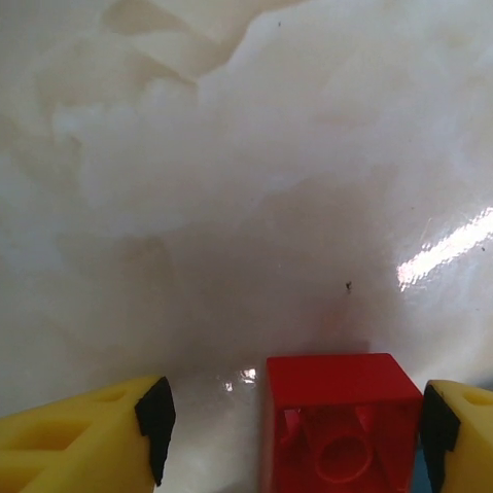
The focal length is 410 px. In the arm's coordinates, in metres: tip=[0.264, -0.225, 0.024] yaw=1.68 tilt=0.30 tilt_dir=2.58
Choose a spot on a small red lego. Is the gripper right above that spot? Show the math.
Small red lego: at (341, 422)
Going straight down, the gripper lands at: (296, 398)
Offset right in the image ≈ 0.008 m
Offset up in the image ≈ -0.001 m
Image right, in the arm's axes = (cos(yaw), sin(yaw)) = (cos(1.68), sin(1.68)) = (-0.109, 0.994)
Image up, in the arm's axes = (-sin(yaw), cos(yaw)) = (-0.994, -0.109)
Move = offset right × image right + offset up × image up = 0.008 × (-0.109, 0.994) + (-0.001) × (-0.994, -0.109) = (0.000, 0.008) m
New position = tip + move = (0.264, -0.225) + (0.000, 0.008) = (0.264, -0.217) m
Distance to move = √(0.000² + 0.008²) = 0.008 m
Lined up (within 0.02 m)? 0.008 < 0.02, so yes
